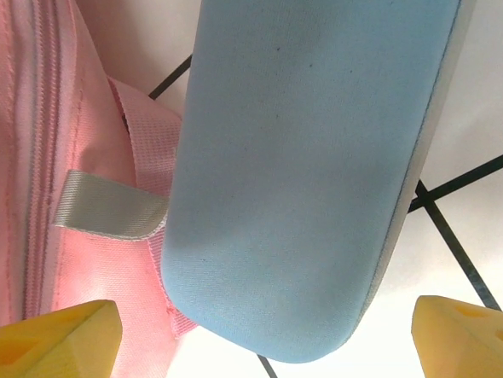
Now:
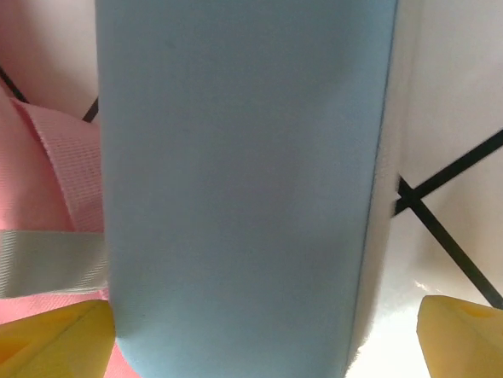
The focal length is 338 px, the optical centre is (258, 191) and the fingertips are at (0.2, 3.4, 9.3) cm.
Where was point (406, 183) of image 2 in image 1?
[423, 186]
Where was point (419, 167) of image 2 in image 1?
[437, 174]
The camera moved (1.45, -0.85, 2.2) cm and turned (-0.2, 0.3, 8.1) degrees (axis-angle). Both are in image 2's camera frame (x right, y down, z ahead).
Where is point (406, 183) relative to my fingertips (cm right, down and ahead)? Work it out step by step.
In image 1: (423, 186)
Lens distortion: small
With the camera's turn undone = (423, 186) rotated by (0.2, -0.3, -8.1) degrees = (418, 162)
Shift in y = 162 − 183 = -21 px
Pixels from centre = 162 − 191 = -29 px
Depth = (focal length × move down − pixels from centre × move ahead) / shift = (338 × (-0.85) − (-29) × 2.2) / (-21) = (-287.3 − (-63.8)) / (-21) = -223.5 / (-21) = 10.6 cm
Right of the camera = (x − centre x) × depth / focal length = (406 − 258) × 10.6 / 338 = 4.6 cm
Down from the camera = (y − centre y) × depth / focal length = (183 − 191) × 10.6 / 338 = -0.3 cm
From the fingertips = (right, down, depth) − fingertips = (4.6, -0.3, 10.6) − (0.2, 3.4, 9.3) = (4.4, -3.7, 1.3) cm
Would the fingertips close on that exact spot? no
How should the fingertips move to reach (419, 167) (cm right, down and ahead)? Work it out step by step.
In image 1: (437, 174)
Lens distortion: small
With the camera's turn undone = (437, 174) rotated by (0.2, -0.3, -8.1) degrees = (431, 148)
Shift in y = 148 − 167 = -19 px
Pixels from centre = 148 − 191 = -43 px
Depth = (focal length × move down − pixels from centre × move ahead) / shift = (338 × (-0.85) − (-43) × 2.2) / (-19) = (-287.3 − (-94.6)) / (-19) = -192.7 / (-19) = 10.1 cm
Right of the camera = (x − centre x) × depth / focal length = (419 − 258) × 10.1 / 338 = 4.8 cm
Down from the camera = (y − centre y) × depth / focal length = (167 − 191) × 10.1 / 338 = -0.7 cm
From the fingertips = (right, down, depth) − fingertips = (4.8, -0.7, 10.1) − (0.2, 3.4, 9.3) = (4.6, -4.1, 0.8) cm
Would the fingertips close on that exact spot? no
